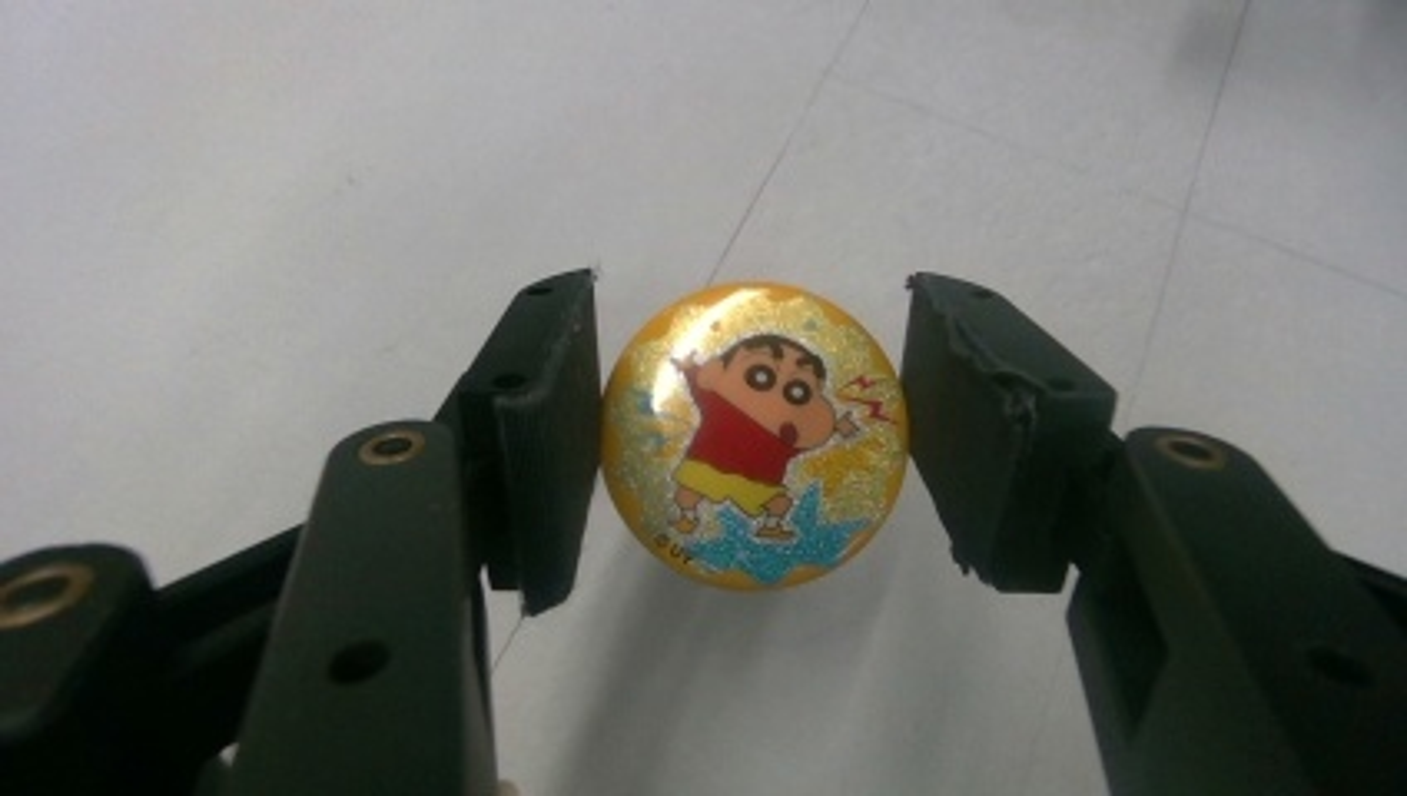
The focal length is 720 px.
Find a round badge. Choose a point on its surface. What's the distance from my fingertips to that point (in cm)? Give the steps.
Where the fingertips would meet: at (735, 367), depth ~ 10.8 cm
Round badge: at (754, 442), depth ~ 9.0 cm
Ahead = object depth - fingertip depth = 9.0 - 10.8 = -1.8 cm
Right of the fingertips ~ 0.2 cm
Down from the fingertips ~ 1.0 cm
Total distance = sqrt(ahead**2 + right**2 + down**2) = sqrt((-1.8)**2 + 0.2**2 + 1.0**2) = 2.1 cm
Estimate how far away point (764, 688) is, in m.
0.130
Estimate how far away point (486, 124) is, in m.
0.175
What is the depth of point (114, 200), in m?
0.165
